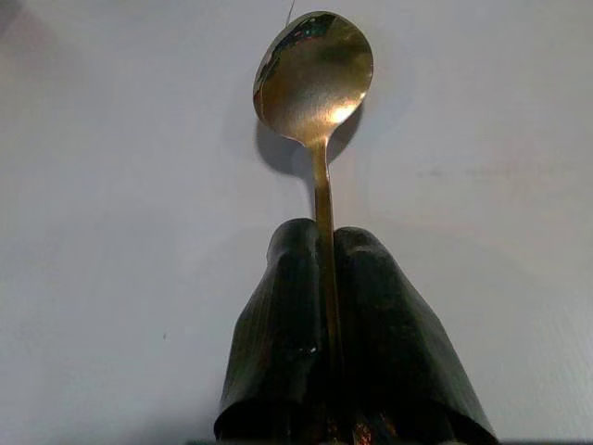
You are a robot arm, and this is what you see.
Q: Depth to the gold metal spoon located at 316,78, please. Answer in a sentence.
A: The gold metal spoon located at 316,78 appears at a camera distance of 4.5 inches.
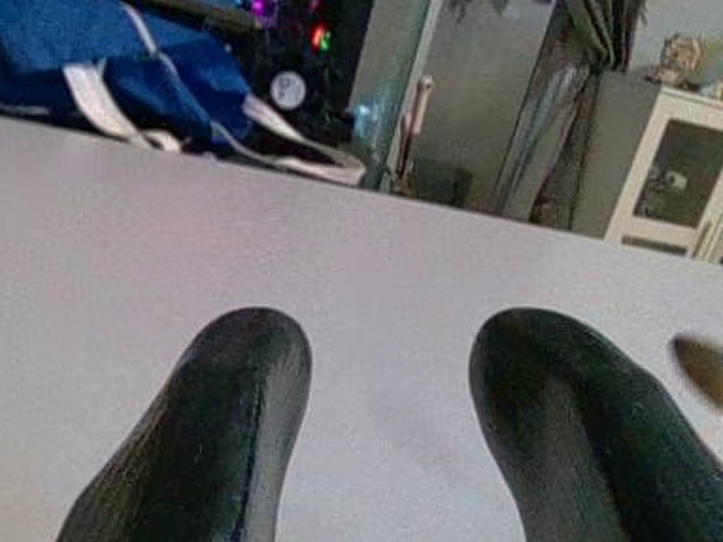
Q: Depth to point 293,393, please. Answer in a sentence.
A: Point 293,393 appears at a camera distance of 3.8 inches.
